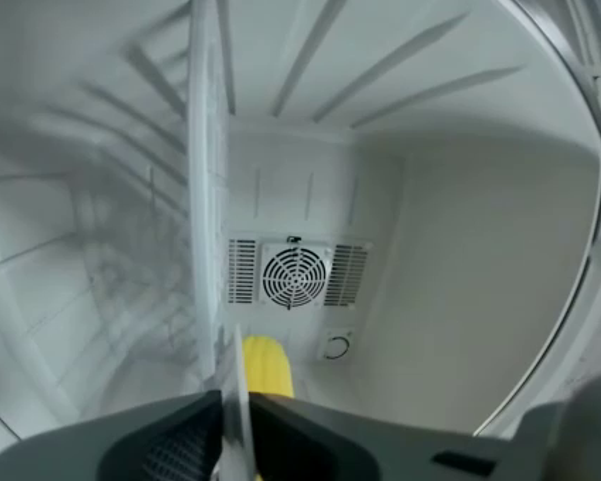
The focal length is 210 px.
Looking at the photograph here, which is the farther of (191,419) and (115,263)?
(115,263)

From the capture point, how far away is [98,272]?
18.3cm

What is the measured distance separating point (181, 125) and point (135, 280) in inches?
7.81

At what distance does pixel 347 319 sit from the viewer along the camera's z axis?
31.2 cm

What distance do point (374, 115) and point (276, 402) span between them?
21.9 centimetres

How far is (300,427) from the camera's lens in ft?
0.190

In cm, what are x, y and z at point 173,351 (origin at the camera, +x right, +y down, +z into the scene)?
(-19.0, 16.7, 25.6)

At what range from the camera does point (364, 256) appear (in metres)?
0.292

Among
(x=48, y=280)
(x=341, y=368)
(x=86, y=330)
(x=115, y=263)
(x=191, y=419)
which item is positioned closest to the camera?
(x=191, y=419)

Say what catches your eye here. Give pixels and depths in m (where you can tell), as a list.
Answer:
- corn (267, 368)
- plate (239, 471)
- round fan grille (294, 275): 0.263 m

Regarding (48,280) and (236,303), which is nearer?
(48,280)

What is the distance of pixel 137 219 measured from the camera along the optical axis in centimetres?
20.4

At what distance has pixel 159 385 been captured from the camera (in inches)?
8.50

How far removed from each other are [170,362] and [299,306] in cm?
22.8

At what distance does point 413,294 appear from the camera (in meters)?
0.254

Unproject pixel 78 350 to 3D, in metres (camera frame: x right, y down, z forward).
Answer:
(-0.234, 0.109, 0.128)

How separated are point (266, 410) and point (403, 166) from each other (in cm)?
29.7

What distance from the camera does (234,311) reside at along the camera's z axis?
0.266 metres
